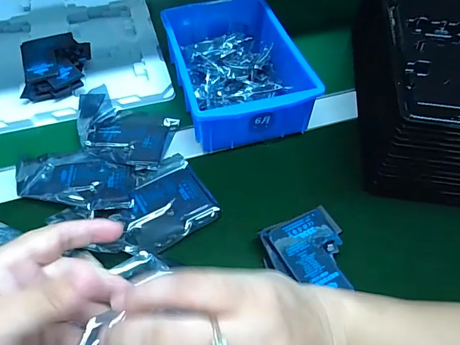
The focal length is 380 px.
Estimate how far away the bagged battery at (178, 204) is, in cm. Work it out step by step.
Edge pixels: (124, 239), (208, 190)
Actual span ≈ 9.2 cm
Span in the image = √((208 - 124)² + (239 - 190)²) = 97 px
Distance from the camera = focal length · actual span / span in the image = 380 · 9.2 / 97 = 36.0 cm
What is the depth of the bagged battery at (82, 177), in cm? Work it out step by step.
Edge pixels: (16, 168), (133, 189)
Actual span ≈ 11.8 cm
Span in the image = √((133 - 16)² + (189 - 168)²) = 119 px
Distance from the camera = focal length · actual span / span in the image = 380 · 11.8 / 119 = 37.7 cm
